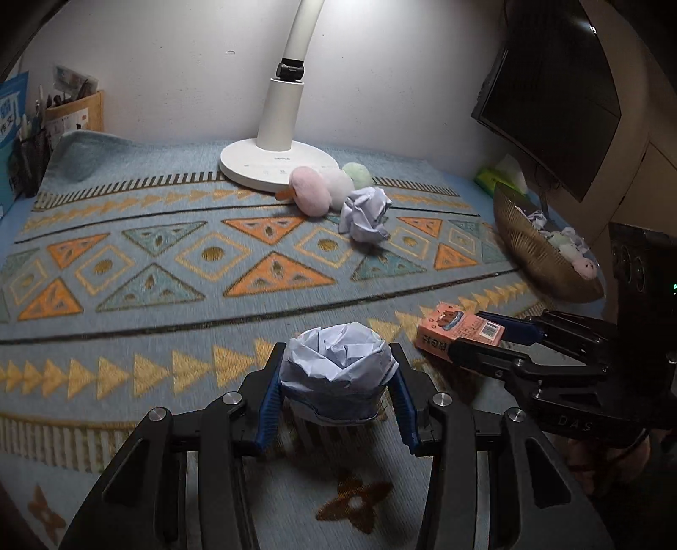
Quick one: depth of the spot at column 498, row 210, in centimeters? 31.3
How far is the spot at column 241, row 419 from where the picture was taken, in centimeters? 7.0
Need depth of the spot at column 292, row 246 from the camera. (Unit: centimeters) 21.5
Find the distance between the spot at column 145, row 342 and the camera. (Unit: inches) 4.9
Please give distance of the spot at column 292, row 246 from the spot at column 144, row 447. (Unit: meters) 0.186
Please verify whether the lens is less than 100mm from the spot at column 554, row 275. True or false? False
